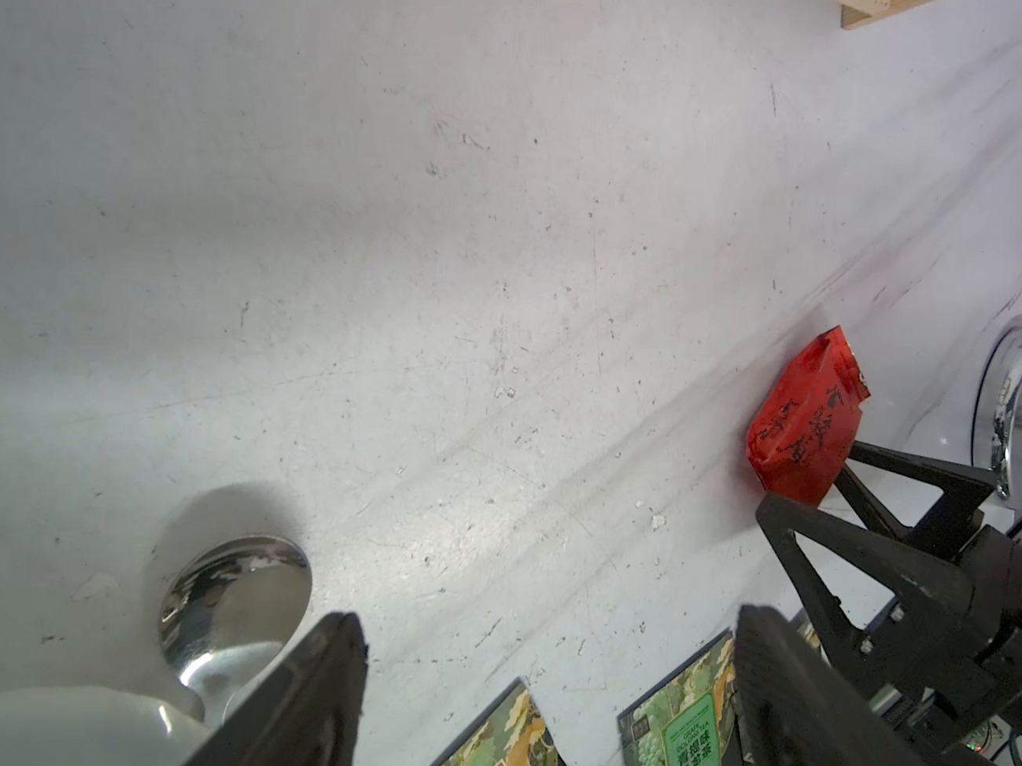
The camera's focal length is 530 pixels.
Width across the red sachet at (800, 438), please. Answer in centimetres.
4.7 cm

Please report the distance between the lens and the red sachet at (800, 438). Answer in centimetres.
25.8 cm

